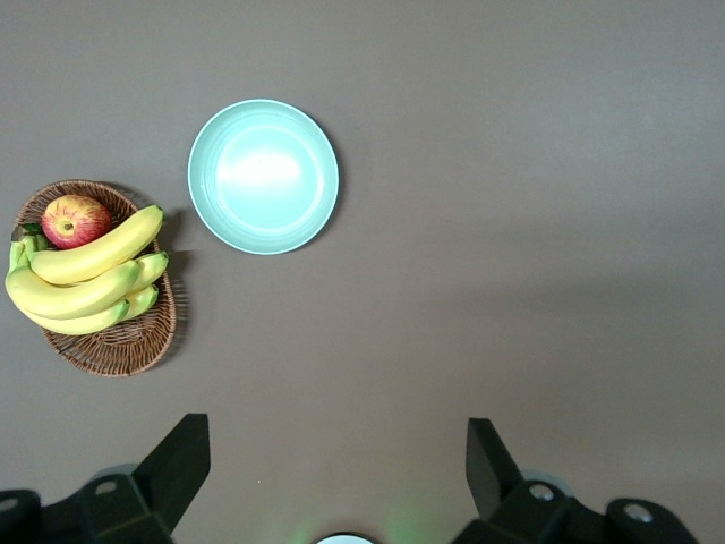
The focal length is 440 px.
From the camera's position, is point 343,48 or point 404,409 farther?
point 404,409

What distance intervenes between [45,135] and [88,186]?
0.102 meters

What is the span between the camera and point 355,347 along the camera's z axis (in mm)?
638

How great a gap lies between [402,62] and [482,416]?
0.507 metres

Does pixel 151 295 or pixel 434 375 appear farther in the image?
pixel 434 375

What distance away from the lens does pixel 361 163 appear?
0.586 metres

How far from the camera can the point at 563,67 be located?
1.810 feet

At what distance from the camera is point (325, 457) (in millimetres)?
677

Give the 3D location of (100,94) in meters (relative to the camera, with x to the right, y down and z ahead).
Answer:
(-0.354, -0.243, 0.580)

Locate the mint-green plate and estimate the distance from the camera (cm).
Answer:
[262, 176], 58.6 cm

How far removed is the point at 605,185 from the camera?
1.899 ft

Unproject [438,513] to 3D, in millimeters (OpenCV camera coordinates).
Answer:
(115, 374, 689)

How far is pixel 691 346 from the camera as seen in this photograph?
620 mm

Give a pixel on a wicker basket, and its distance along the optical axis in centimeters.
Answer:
(114,340), 64.5 centimeters

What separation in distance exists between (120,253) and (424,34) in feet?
1.544

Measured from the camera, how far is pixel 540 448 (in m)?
0.660

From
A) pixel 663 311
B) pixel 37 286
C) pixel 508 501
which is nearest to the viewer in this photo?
pixel 508 501

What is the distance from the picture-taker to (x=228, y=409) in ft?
2.193

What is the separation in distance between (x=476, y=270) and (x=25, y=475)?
0.785 m
